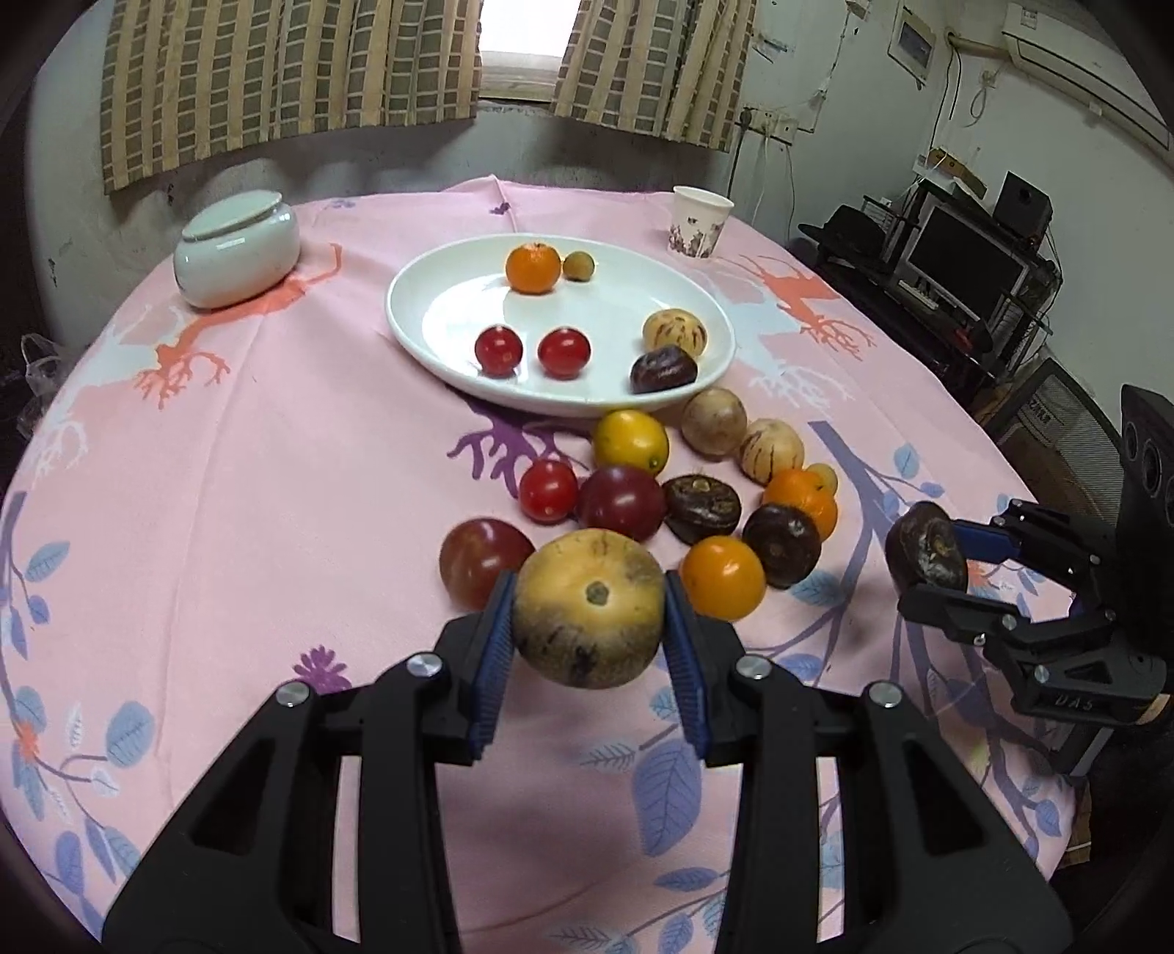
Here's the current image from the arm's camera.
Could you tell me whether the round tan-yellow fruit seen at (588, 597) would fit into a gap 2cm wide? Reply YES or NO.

NO.

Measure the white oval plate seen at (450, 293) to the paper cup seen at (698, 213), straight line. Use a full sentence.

Between the white oval plate seen at (450, 293) and the paper cup seen at (698, 213), the distance is 29.3cm.

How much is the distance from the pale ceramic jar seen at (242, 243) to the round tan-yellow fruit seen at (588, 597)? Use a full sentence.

The Euclidean distance from the pale ceramic jar seen at (242, 243) to the round tan-yellow fruit seen at (588, 597) measures 40.8cm.

